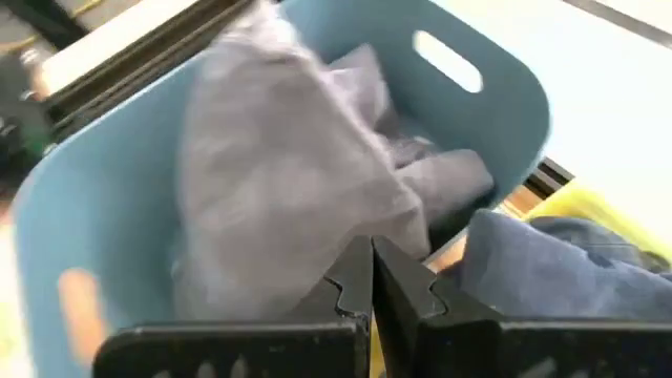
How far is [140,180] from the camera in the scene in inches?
9.51

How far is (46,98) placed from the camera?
15.93 inches

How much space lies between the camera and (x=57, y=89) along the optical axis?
1.376 ft

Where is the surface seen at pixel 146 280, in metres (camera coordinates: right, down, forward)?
(-0.132, 0.062, 0.228)

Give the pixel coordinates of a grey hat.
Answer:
(284, 200)

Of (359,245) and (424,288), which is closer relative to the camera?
(424,288)

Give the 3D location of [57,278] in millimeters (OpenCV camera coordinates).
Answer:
(-148, 46, 174)

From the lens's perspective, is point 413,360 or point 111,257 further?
point 111,257

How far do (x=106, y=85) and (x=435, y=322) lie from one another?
0.483 meters

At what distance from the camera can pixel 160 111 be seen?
228 mm

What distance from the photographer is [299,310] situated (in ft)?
0.200

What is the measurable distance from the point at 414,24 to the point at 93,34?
0.478 m

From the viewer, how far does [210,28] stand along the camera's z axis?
41.4 centimetres

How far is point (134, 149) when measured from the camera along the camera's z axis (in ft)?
0.760

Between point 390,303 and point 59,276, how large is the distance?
188 mm

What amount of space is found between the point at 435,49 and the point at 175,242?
0.250 meters

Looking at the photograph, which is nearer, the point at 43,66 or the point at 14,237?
the point at 14,237

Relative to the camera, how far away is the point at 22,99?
15.42 inches

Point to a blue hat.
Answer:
(568, 267)
